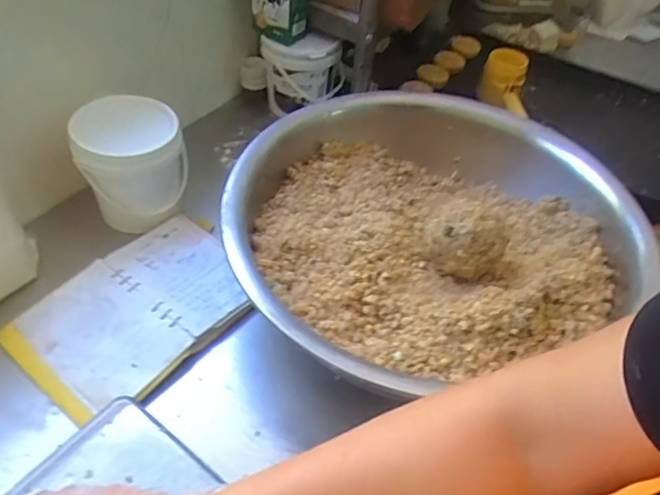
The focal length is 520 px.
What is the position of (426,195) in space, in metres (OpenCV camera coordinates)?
(0.164, -0.089, 0.888)

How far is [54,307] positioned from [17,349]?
7.0 cm

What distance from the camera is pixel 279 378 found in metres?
0.68

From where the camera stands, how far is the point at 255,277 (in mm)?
607

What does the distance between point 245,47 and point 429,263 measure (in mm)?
606

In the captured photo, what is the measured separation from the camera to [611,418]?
0.974ft

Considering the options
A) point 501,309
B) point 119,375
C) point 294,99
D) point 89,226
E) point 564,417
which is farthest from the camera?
point 294,99

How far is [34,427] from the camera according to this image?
0.64 meters

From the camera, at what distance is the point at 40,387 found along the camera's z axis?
663 mm

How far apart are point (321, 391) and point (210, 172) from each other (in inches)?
21.43

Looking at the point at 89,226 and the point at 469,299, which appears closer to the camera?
the point at 469,299

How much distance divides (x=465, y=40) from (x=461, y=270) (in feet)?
2.41

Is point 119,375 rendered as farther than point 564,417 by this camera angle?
Yes

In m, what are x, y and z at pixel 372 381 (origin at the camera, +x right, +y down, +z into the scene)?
(0.042, 0.133, 0.518)

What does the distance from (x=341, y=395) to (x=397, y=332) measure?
4.53 inches

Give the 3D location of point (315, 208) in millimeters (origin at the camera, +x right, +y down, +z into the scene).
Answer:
(-21, -57, 769)

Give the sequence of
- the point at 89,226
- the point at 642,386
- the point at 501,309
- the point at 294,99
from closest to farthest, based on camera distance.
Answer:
1. the point at 642,386
2. the point at 501,309
3. the point at 89,226
4. the point at 294,99

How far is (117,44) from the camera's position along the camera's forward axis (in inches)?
34.58

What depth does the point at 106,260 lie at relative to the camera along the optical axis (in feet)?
2.53

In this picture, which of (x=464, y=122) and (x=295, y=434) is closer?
(x=295, y=434)

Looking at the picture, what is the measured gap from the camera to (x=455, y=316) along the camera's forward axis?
0.61 meters

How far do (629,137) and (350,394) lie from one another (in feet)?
2.95

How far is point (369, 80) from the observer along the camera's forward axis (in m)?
1.14
